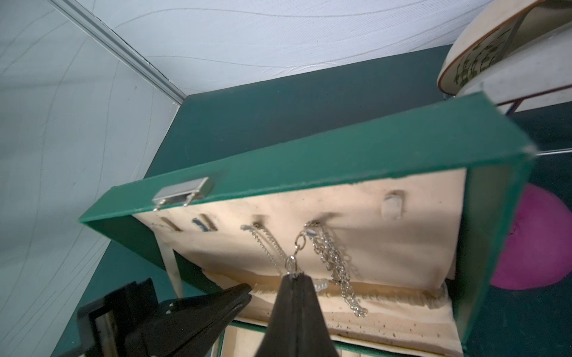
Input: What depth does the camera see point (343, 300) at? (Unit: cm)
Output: ~15.5 cm
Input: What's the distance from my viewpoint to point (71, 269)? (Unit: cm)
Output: ~48.4 cm
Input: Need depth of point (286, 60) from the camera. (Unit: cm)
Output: ~43.3 cm
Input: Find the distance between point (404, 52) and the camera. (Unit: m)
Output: ~0.347 m
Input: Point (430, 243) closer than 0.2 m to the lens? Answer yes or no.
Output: yes
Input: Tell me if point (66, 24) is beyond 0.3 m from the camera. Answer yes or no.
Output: yes
